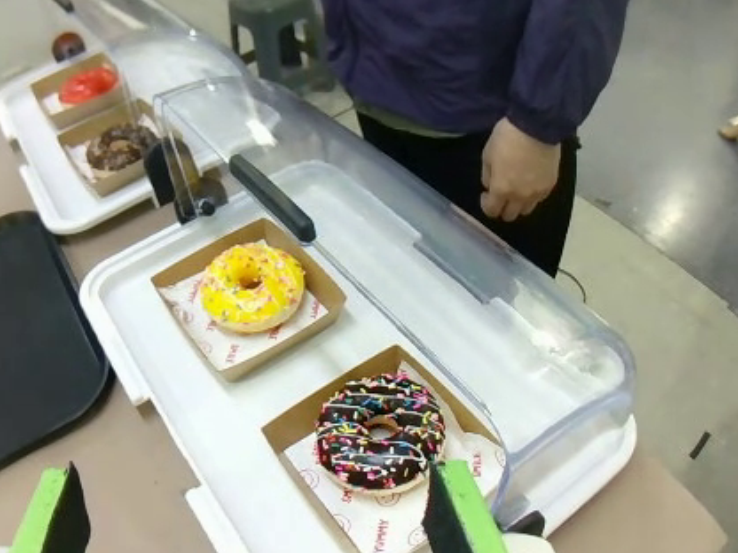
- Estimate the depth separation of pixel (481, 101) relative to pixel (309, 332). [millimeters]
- 134 millimetres.
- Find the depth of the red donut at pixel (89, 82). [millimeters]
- 872 millimetres.
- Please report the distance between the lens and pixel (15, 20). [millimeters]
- 3018 millimetres.
